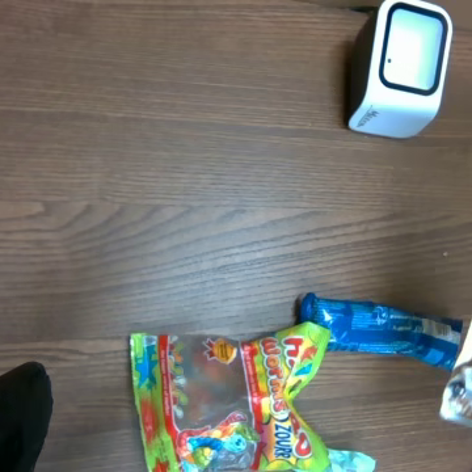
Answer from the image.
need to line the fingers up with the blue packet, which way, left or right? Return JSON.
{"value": "right"}
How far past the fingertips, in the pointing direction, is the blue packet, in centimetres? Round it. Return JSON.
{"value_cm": 27}
